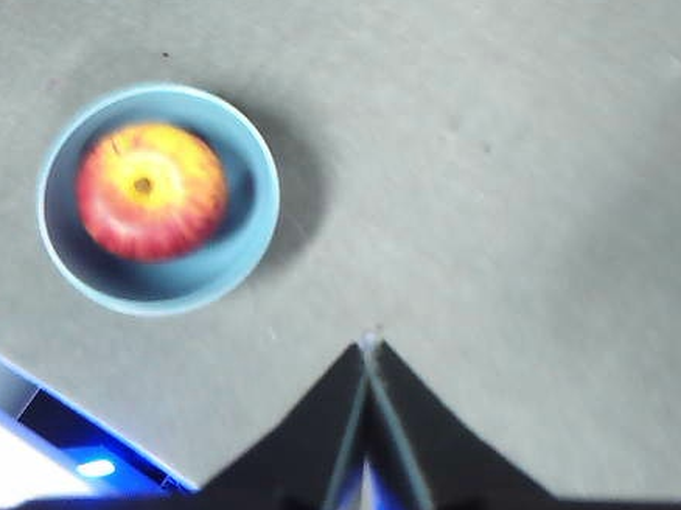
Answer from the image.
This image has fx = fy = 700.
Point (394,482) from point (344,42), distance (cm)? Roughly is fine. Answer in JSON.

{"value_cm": 37}

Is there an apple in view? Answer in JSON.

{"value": true}

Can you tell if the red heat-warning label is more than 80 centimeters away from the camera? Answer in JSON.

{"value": null}

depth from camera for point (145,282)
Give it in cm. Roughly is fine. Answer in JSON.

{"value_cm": 39}

